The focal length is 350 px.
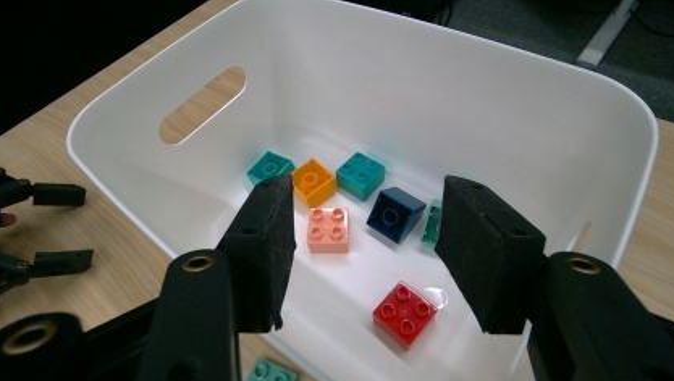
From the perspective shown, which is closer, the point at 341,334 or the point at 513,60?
the point at 513,60

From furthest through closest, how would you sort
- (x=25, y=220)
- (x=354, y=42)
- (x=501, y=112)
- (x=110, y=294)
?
(x=25, y=220), (x=110, y=294), (x=354, y=42), (x=501, y=112)

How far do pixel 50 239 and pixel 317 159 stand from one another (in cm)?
27.0

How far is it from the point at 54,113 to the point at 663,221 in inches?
25.88

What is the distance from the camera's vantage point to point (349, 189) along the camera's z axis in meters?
0.309

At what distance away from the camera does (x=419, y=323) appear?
23.1cm

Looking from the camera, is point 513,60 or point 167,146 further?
point 167,146

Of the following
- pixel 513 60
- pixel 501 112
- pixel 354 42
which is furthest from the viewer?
pixel 354 42

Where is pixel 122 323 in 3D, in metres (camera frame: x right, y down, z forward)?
(-0.039, 0.024, 0.064)

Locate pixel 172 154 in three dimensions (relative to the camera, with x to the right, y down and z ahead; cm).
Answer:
(-12.1, -2.7, 25.9)

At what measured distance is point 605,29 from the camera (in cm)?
135.4

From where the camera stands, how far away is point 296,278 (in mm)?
277

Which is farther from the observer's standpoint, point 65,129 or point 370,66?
point 65,129

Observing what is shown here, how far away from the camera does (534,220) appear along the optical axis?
0.246m

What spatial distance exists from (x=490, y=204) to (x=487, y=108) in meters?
0.152

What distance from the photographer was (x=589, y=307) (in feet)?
0.187

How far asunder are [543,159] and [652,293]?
137 millimetres

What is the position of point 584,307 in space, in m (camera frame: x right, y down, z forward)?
(0.041, 0.019, 0.057)

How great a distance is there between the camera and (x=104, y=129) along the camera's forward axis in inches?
8.26

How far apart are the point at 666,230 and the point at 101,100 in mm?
405

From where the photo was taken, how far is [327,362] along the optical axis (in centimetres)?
23.9

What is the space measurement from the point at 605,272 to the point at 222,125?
10.64 inches

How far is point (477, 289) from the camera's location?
82 millimetres
